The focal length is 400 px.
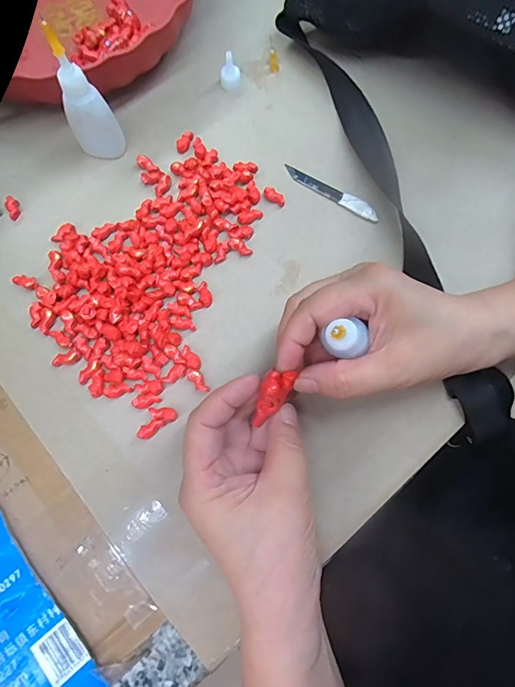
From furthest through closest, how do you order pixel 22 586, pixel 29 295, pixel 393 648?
pixel 29 295 → pixel 22 586 → pixel 393 648

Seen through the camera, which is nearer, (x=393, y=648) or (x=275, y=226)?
(x=393, y=648)

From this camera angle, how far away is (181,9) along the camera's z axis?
0.976ft

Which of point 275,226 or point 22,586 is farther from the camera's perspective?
point 275,226

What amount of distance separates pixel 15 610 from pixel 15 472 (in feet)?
0.252

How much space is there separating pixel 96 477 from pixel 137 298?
11.9cm

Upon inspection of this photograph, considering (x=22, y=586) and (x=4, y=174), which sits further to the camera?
(x=4, y=174)

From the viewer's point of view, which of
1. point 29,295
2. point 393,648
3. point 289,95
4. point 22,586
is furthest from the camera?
point 289,95

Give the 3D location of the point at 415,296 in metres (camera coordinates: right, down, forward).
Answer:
(0.080, -0.024, 0.207)

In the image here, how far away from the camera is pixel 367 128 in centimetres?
30.5

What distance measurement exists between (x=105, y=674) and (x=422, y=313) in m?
0.262

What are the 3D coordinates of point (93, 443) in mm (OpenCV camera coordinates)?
(-106, 64, 257)

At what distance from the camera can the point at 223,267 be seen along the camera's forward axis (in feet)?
0.962

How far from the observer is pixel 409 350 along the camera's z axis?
8.20 inches

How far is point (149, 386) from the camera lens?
10.33 inches

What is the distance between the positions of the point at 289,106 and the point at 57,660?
1.347 feet

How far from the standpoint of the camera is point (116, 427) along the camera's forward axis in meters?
0.261

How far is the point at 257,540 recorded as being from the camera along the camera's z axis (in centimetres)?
19.3

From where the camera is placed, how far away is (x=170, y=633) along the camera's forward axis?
0.236 meters

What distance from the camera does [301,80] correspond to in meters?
0.335

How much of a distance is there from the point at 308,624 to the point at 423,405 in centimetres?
14.9

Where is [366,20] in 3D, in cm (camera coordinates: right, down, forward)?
(8.2, -24.5, 30.8)

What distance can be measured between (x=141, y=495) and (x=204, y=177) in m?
0.229
